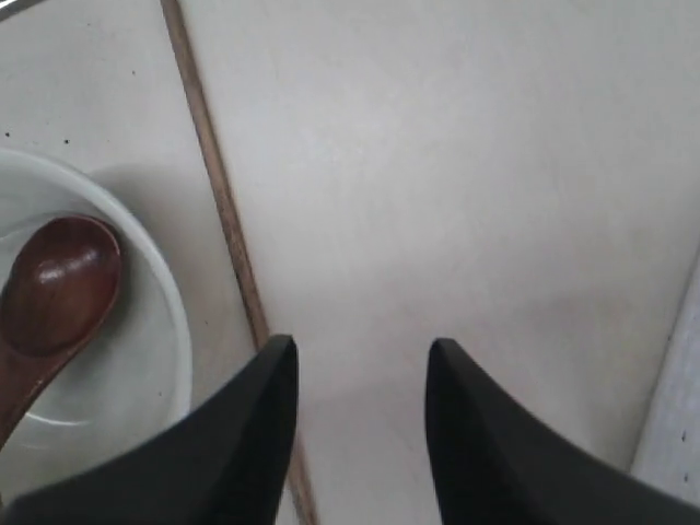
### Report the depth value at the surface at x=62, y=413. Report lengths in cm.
Roughly 20.5 cm from the viewpoint.

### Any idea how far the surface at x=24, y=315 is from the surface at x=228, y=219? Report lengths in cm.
They're about 7.4 cm apart.

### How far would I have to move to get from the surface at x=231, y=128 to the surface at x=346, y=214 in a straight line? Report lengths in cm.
5.4 cm

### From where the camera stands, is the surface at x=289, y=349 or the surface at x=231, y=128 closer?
Looks like the surface at x=289, y=349.

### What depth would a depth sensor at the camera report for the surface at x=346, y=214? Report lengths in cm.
It's roughly 20.0 cm from the lens.

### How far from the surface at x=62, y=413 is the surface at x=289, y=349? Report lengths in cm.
roughly 14.3 cm

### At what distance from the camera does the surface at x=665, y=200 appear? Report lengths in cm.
Approximately 19.3 cm.

